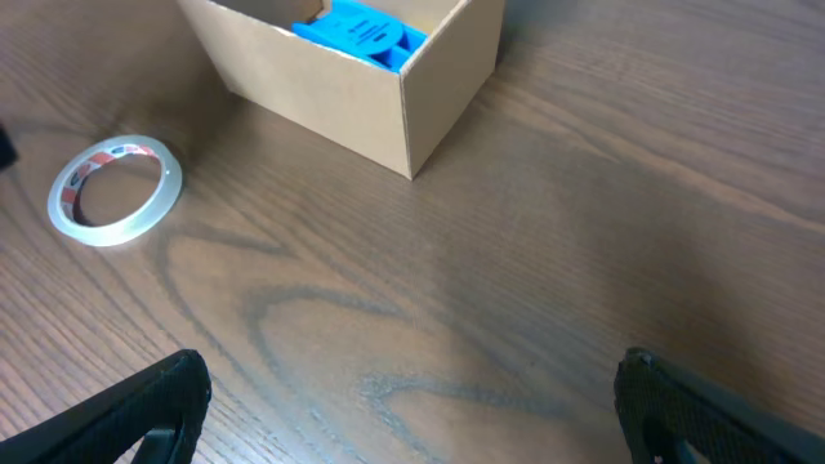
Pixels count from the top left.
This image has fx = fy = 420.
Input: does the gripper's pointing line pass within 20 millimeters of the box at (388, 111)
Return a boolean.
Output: false
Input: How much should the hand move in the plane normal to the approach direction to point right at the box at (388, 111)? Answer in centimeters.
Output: left by 1.4 centimeters, then up by 3.1 centimeters
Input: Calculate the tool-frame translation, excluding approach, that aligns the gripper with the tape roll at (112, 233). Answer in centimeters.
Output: left by 21.4 centimeters, then down by 5.5 centimeters
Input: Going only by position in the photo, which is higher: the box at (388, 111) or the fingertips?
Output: the box at (388, 111)
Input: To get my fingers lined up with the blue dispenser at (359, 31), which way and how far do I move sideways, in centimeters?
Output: left by 4.3 centimeters
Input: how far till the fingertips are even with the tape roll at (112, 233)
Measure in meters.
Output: 0.197 meters
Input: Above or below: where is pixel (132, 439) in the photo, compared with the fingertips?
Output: below
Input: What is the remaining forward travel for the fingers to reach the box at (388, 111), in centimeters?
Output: 19.2 centimeters
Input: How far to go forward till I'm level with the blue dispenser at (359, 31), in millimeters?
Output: 308 millimeters
